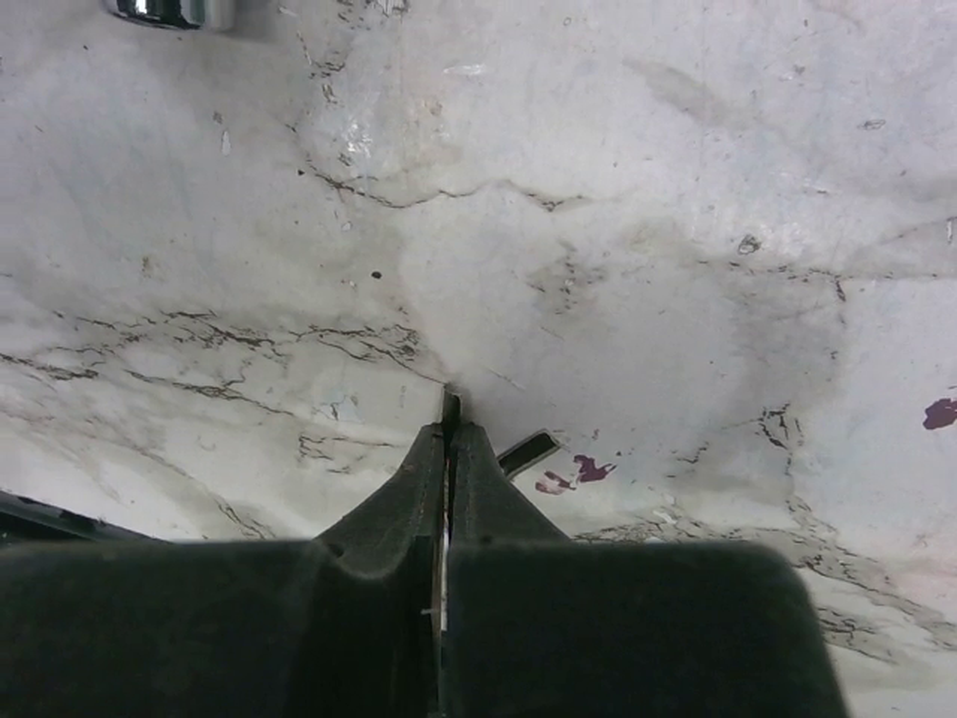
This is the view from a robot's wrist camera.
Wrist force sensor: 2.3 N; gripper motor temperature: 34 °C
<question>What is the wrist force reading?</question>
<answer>The wrist force sensor reads 2.3 N.</answer>
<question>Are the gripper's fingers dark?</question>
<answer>Yes, they are</answer>
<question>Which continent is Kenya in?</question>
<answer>Africa</answer>
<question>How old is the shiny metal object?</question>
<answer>Can't tell from the photo</answer>
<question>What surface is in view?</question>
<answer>A pale, marble-like surface with dark veins</answer>
<question>right of the claw: the point near [531, 450]?</question>
<answer>yes</answer>
